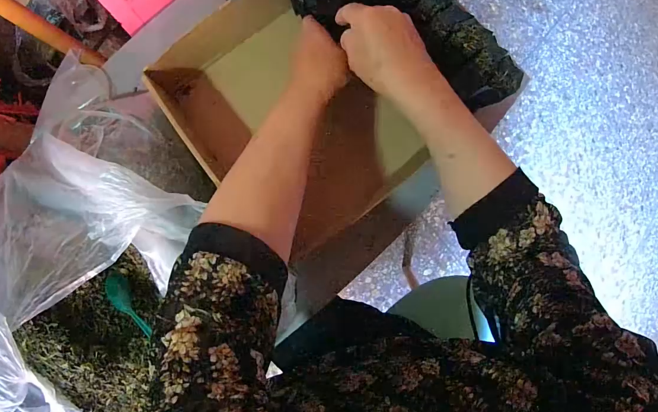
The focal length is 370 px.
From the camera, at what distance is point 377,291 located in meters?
0.98

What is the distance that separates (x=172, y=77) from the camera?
0.43m

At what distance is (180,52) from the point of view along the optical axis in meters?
0.37

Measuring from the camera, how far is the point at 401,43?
0.29 meters

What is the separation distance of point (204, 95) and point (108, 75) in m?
0.17

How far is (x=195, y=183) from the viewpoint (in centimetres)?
35.9

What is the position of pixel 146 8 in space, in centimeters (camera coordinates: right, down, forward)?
(-26.2, -28.6, 42.4)

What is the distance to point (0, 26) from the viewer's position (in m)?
0.48

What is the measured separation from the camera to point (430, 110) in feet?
0.98

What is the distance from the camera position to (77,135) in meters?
0.35

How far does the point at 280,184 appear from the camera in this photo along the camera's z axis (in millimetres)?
281

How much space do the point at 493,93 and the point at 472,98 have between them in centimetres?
2.7

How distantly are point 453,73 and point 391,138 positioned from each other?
128 mm

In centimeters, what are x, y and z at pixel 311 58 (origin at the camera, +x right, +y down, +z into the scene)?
(-1.5, -14.1, 32.9)

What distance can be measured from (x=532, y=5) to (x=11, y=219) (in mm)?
1619

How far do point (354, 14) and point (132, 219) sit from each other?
0.912ft

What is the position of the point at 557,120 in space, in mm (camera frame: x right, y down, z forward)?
(812, -261, 1065)
